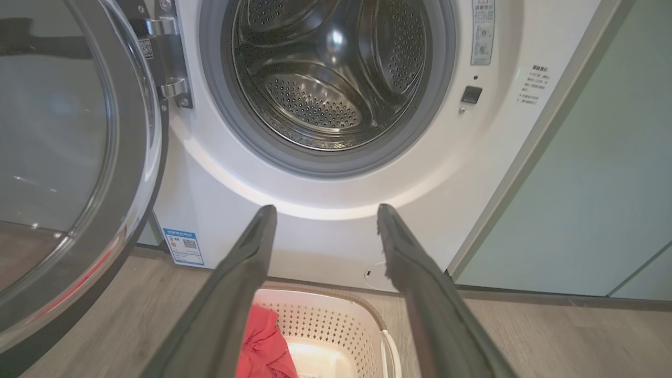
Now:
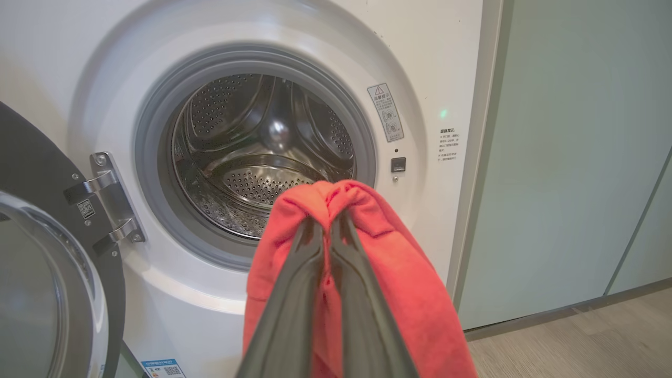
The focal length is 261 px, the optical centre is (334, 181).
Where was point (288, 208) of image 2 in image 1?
moved
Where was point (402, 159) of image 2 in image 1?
[477, 90]
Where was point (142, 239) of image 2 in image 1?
[189, 105]
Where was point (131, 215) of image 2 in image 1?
[184, 76]
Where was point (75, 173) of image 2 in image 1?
[141, 6]
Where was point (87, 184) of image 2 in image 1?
[149, 23]
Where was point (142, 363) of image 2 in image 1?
[163, 230]
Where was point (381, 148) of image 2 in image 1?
[460, 71]
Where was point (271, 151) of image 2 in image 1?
[322, 62]
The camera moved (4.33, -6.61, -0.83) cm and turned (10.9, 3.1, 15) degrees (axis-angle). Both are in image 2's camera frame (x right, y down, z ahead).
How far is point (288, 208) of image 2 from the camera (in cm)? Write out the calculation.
In image 1: it moved, so can't triangulate
Estimated depth ≈ 10.1 cm
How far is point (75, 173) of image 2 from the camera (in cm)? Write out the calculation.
In image 1: (141, 6)
Lens distortion: too large to triangulate
Estimated depth ≈ 29.7 cm
